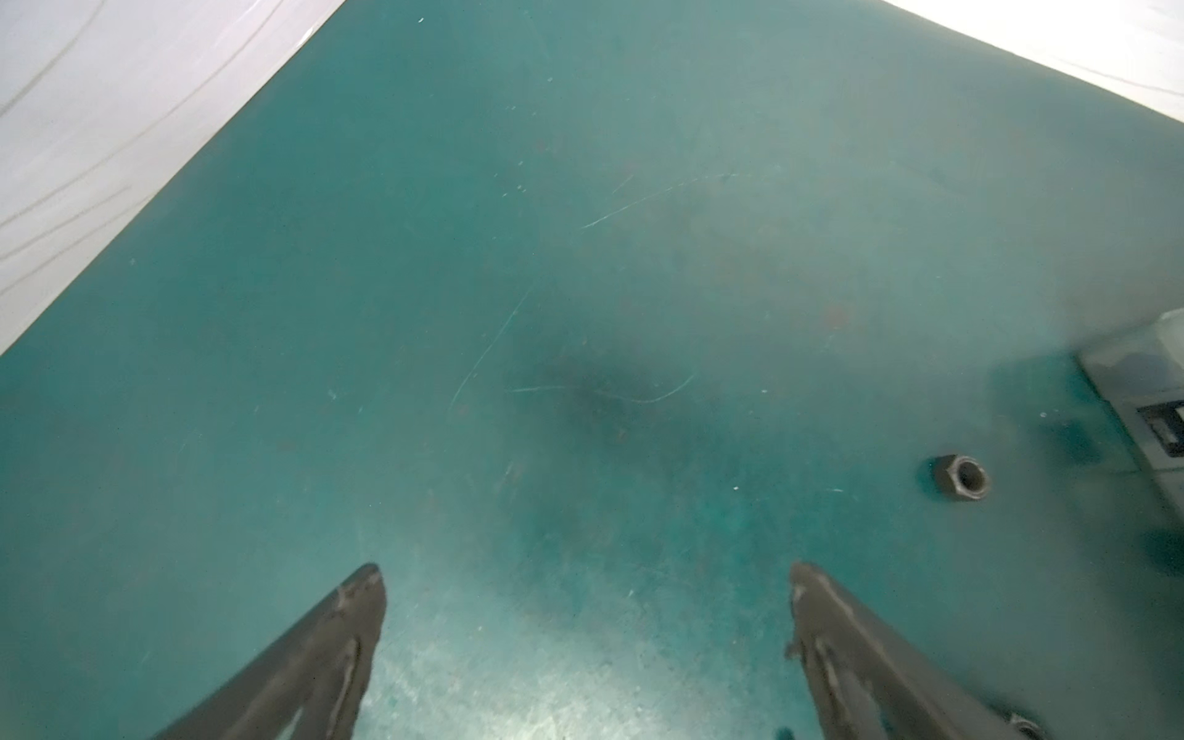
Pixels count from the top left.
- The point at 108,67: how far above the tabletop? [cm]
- 3 centimeters.
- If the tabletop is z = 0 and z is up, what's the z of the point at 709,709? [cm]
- 0 centimeters.
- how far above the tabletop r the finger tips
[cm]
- 12 centimeters.
